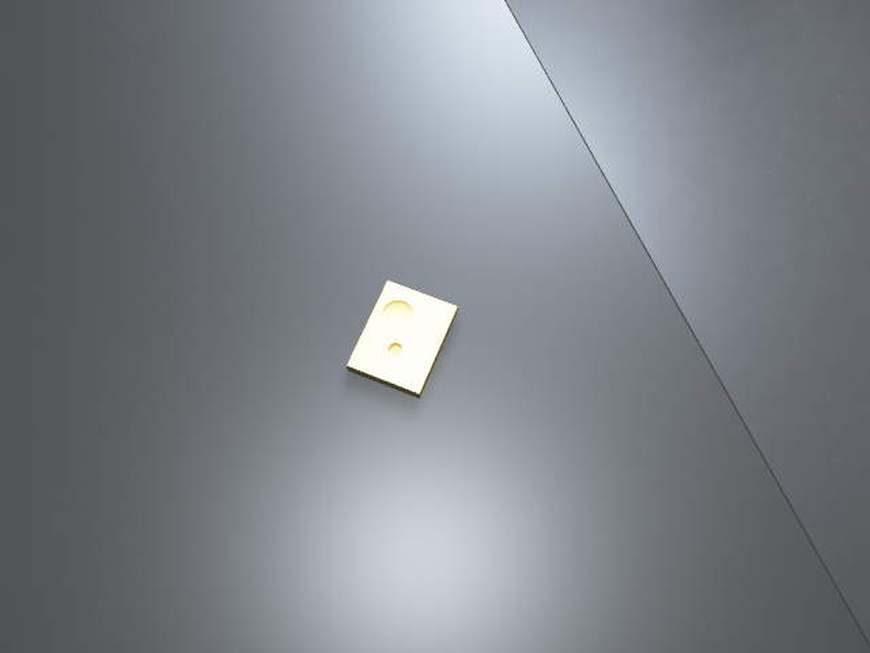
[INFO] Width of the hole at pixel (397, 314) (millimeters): 19
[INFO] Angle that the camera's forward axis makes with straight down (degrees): 23
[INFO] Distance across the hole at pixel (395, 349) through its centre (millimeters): 9
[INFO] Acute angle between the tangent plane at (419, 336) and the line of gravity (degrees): 90
